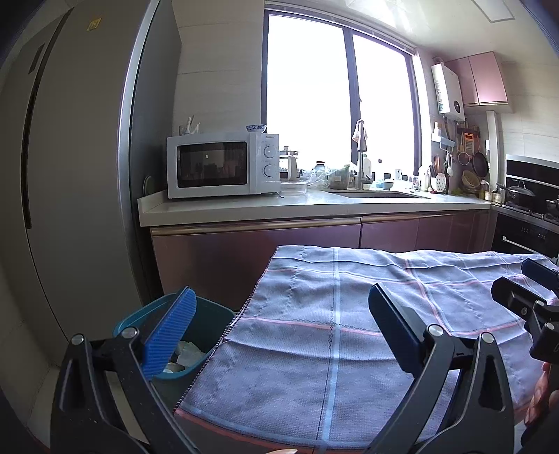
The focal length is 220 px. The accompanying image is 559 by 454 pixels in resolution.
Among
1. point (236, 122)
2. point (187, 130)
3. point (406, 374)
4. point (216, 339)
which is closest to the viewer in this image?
point (406, 374)

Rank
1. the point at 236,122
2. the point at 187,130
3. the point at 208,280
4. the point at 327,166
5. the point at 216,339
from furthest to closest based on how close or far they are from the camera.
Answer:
1. the point at 327,166
2. the point at 236,122
3. the point at 187,130
4. the point at 208,280
5. the point at 216,339

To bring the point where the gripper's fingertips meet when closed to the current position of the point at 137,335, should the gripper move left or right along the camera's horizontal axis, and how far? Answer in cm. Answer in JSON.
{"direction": "left", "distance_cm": 5.6}

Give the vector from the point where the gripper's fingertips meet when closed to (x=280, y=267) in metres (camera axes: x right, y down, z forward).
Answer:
(-0.004, 0.046, 0.271)

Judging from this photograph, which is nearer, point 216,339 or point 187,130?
point 216,339

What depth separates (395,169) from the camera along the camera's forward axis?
1.396 m

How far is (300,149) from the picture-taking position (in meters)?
1.344

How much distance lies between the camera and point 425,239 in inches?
34.38

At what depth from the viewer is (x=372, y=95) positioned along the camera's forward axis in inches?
54.53

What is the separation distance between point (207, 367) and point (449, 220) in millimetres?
1248

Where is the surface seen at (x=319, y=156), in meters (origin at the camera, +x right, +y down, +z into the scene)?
(0.241, -0.451, 1.351)

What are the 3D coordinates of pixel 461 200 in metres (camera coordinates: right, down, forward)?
(1.234, -0.171, 1.095)

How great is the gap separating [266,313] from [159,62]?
3.238ft

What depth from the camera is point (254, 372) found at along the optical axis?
172 mm

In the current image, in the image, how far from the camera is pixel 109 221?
44.6 cm

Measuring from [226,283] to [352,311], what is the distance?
0.492 m

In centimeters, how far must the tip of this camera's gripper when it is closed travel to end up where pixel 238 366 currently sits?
12.7

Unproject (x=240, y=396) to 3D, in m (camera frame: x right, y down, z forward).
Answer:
(-0.037, 0.152, 0.141)

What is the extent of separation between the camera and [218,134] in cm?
73.2

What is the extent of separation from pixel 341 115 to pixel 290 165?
0.679 meters

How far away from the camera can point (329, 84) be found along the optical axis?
1.281 meters

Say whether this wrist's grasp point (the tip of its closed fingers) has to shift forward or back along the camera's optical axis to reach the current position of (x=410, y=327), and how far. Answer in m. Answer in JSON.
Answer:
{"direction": "back", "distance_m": 0.064}

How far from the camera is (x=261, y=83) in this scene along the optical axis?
3.653 feet

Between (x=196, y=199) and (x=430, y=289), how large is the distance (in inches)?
30.93

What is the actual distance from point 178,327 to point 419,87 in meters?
2.317

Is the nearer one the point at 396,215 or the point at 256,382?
the point at 256,382

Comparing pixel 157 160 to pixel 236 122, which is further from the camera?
pixel 236 122
